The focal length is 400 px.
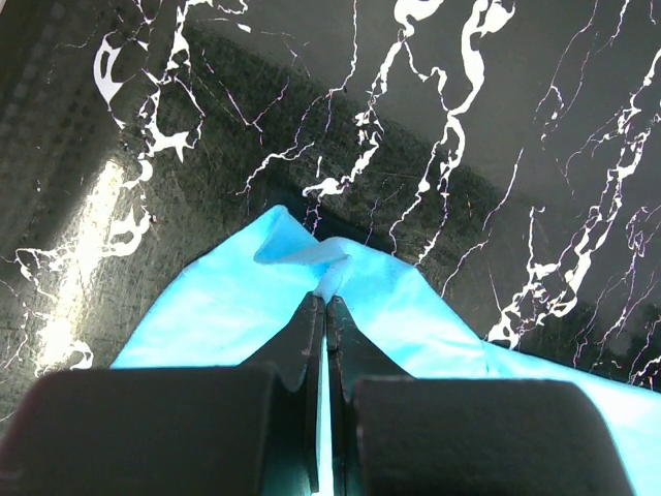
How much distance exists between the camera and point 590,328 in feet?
0.988

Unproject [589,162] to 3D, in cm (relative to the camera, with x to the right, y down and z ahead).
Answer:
(16.6, -5.8, 25.8)

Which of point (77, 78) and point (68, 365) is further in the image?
point (68, 365)

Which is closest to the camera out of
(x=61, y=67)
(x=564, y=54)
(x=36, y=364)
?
(x=61, y=67)

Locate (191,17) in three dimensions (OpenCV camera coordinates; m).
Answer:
(-0.064, -0.107, 0.181)

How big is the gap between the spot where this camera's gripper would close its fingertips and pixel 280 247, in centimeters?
7.3

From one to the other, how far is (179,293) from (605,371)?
1.075ft

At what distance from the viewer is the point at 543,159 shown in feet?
0.816

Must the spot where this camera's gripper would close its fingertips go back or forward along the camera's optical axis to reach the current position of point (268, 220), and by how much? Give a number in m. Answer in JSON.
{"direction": "forward", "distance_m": 0.066}

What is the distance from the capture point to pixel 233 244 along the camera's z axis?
21.4cm

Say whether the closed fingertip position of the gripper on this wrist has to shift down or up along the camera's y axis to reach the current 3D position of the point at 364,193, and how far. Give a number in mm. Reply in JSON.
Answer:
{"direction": "up", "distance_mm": 52}

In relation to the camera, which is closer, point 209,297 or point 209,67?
point 209,67

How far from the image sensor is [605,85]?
244 mm

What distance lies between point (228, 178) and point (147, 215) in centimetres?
4.4

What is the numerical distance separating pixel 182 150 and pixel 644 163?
0.294 m

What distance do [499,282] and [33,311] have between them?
270 millimetres

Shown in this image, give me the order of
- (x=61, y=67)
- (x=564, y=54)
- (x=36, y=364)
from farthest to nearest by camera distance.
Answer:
(x=564, y=54) > (x=36, y=364) > (x=61, y=67)

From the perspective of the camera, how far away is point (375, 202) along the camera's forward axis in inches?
9.02

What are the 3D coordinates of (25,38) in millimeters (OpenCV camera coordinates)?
(-129, -90, 168)

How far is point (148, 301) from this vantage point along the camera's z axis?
0.213 m

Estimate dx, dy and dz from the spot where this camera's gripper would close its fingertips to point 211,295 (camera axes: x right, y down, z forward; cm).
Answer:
(-6.3, 0.4, 6.7)

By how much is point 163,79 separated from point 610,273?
315 mm

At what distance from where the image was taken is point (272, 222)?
215mm

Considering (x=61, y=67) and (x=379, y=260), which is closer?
(x=61, y=67)

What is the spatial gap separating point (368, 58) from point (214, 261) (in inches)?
5.21

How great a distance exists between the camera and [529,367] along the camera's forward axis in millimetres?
290

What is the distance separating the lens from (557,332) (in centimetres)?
29.4
